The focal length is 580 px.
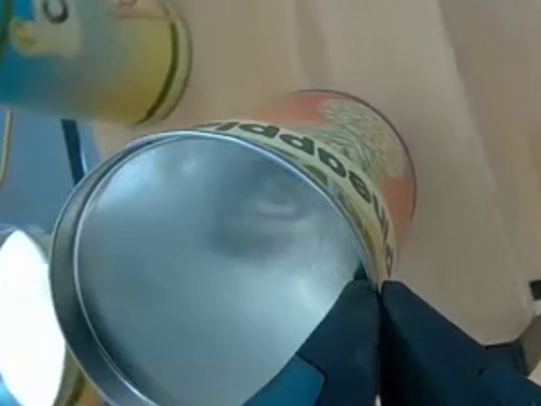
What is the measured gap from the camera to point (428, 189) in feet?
0.694

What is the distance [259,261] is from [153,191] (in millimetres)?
26

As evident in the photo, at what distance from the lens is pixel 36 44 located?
221 millimetres

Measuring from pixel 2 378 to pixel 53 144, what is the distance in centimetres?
192.4

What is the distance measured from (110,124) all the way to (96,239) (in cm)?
19.7

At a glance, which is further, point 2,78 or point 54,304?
point 2,78

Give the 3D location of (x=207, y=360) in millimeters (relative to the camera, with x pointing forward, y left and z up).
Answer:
(128, 13, -34)

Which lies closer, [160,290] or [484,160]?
[160,290]

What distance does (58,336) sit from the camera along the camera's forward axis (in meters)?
0.189

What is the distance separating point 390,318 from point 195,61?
217mm

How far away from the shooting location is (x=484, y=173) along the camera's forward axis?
19.9 cm

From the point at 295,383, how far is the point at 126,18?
8.72 inches

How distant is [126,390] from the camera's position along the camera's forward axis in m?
0.129

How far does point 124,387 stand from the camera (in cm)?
12.9

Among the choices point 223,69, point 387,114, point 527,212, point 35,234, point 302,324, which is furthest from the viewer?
point 527,212

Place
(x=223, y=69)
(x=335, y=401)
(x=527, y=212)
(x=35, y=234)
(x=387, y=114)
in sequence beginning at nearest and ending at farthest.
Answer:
(x=335, y=401), (x=35, y=234), (x=387, y=114), (x=223, y=69), (x=527, y=212)

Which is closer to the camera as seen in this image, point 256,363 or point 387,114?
point 256,363

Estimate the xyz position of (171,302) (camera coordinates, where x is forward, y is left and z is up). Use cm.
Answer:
(12.8, 2.1, -2.2)

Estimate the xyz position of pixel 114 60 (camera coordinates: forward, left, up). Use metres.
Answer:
(0.250, 0.065, 0.060)

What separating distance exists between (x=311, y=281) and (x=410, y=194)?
0.078 m

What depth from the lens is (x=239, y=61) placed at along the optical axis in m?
0.264

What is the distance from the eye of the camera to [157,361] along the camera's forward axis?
5.09 inches

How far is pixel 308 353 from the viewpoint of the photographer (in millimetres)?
74
